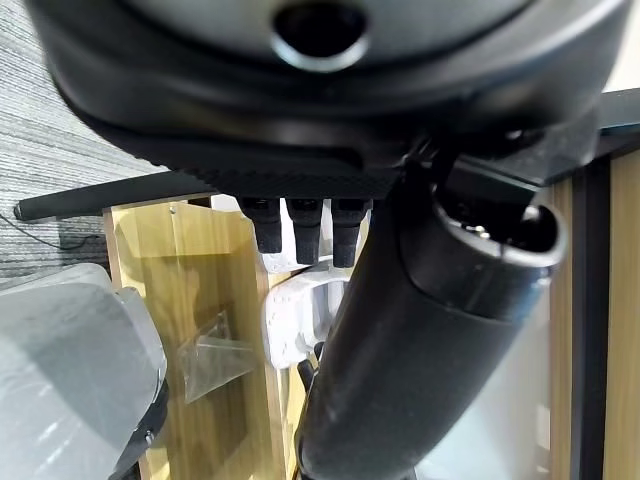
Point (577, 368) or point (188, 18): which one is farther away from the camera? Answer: point (577, 368)
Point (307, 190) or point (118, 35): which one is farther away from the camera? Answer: point (307, 190)
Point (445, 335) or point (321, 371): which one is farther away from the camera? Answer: point (321, 371)
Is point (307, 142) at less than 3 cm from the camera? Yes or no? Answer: no
